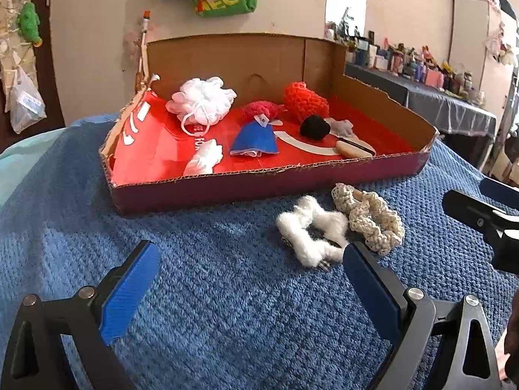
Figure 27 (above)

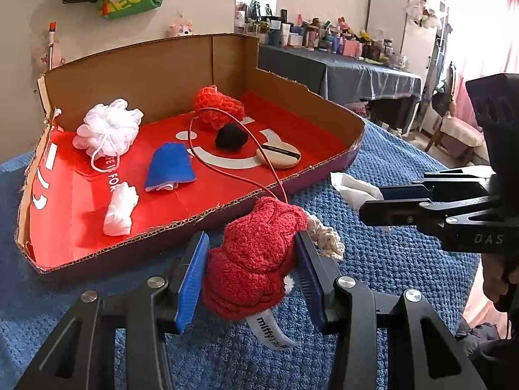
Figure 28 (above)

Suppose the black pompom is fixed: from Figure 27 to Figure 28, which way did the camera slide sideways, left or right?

right

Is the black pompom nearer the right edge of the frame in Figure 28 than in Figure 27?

no

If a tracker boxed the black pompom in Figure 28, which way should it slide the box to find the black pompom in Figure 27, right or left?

right

